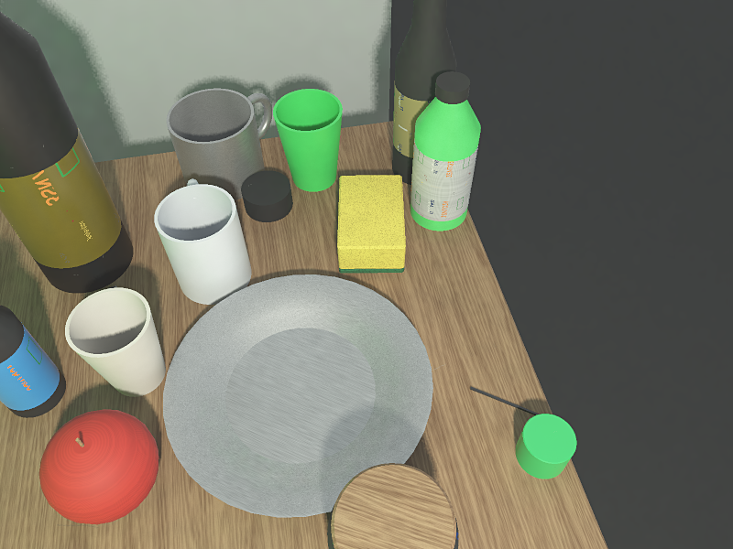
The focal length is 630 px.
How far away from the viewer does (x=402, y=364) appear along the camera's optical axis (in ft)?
1.82

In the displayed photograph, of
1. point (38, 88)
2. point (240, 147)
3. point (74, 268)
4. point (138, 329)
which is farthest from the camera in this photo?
point (240, 147)

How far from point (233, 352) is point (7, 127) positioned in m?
0.25

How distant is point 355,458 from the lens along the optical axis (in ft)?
1.67

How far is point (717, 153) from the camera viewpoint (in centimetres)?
183.1

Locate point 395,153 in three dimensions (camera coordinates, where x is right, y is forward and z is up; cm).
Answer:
(3.2, 69.6, 13.3)

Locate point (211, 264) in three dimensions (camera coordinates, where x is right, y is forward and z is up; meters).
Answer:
(-0.139, 0.569, 0.009)

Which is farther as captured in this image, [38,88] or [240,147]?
[240,147]

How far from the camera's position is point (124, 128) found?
101.3 cm

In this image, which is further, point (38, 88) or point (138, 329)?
point (138, 329)

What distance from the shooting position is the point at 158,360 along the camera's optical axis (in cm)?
54.1

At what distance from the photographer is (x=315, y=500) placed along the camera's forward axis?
0.48m

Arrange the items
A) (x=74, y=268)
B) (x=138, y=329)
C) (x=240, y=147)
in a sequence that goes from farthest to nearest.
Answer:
(x=240, y=147)
(x=74, y=268)
(x=138, y=329)

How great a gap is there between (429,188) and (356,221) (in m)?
0.08

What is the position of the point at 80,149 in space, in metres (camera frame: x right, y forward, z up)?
(-0.242, 0.535, 0.105)

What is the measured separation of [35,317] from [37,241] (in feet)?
0.29

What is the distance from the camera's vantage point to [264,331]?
1.929 ft

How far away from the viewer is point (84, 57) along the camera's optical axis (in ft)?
2.98

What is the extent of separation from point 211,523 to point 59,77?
0.72 metres

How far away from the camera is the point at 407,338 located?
566mm

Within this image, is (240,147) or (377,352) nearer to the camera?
(377,352)

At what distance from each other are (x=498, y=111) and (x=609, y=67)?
452mm

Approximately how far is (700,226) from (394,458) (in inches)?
57.71
